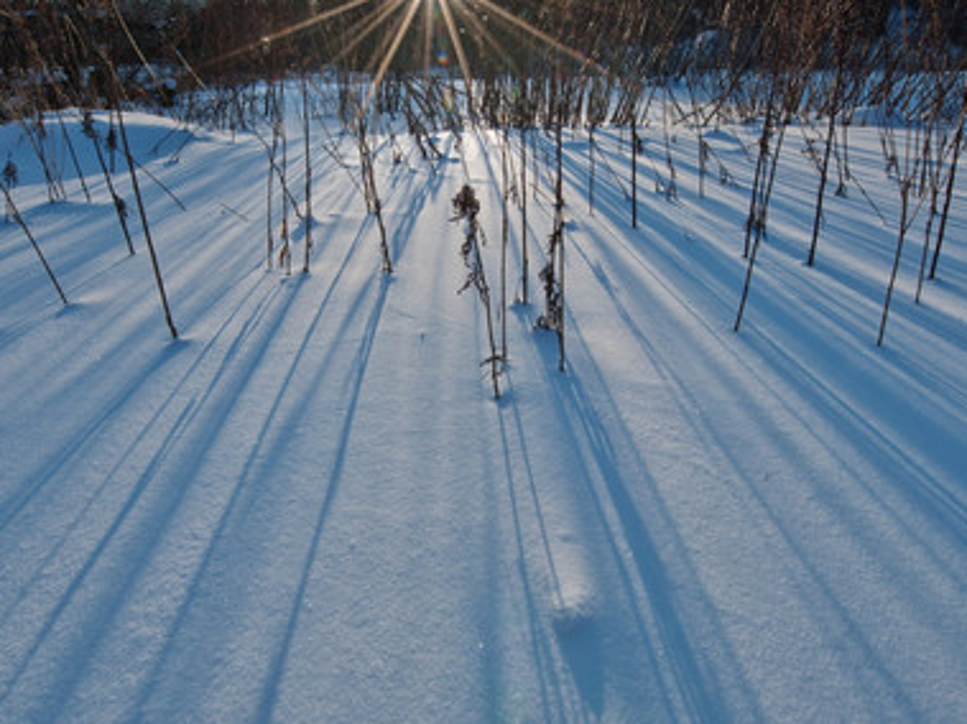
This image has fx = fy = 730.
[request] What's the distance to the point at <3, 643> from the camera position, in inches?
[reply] 62.1 inches.
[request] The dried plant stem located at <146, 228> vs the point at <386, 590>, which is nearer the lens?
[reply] The point at <386, 590>.
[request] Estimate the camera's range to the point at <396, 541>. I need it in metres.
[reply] 1.715 metres.
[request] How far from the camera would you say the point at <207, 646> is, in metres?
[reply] 1.575 metres.
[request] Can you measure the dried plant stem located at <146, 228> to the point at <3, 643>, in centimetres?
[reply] 120.8 centimetres.
